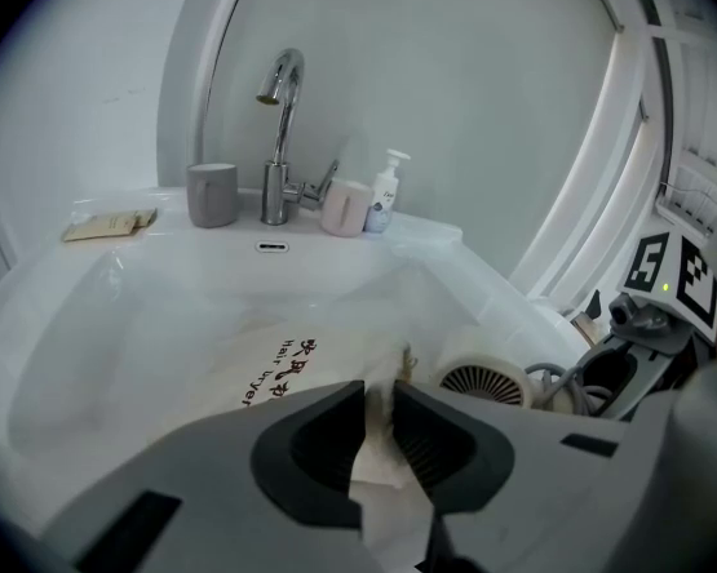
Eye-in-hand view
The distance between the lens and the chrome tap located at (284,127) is 24 cm.
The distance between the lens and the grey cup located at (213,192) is 24 cm.
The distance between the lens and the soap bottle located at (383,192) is 35 cm.
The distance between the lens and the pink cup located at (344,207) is 31 cm.
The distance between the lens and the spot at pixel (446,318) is 33 cm.
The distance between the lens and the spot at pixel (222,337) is 29 cm.
